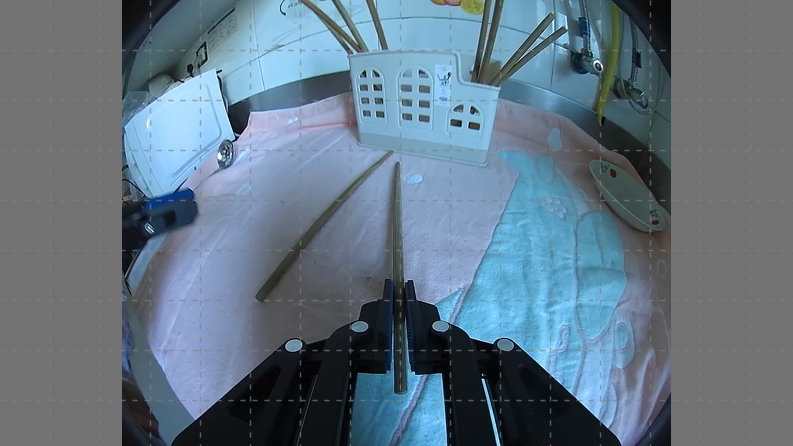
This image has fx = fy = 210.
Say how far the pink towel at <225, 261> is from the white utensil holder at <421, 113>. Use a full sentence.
The white utensil holder at <421, 113> lies at a distance from the pink towel at <225, 261> of about 273 millimeters.

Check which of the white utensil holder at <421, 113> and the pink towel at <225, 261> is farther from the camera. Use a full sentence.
Between the white utensil holder at <421, 113> and the pink towel at <225, 261>, the greater distance from the camera belongs to the white utensil holder.

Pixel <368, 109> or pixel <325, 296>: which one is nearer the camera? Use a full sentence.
Between pixel <325, 296> and pixel <368, 109>, the nearer to the camera turns out to be pixel <325, 296>.

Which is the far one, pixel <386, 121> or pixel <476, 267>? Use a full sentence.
Ranking pixel <386, 121> and pixel <476, 267> by depth, the farther comes out as pixel <386, 121>.

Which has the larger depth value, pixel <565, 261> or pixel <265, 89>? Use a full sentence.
Of pixel <565, 261> and pixel <265, 89>, the one sitting further away is pixel <265, 89>.

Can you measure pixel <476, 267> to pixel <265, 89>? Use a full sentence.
The straight-line distance between pixel <476, 267> and pixel <265, 89> is 620 millimeters.

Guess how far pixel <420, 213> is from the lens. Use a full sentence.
Along the camera's viewing axis, pixel <420, 213> is 191 millimeters out.

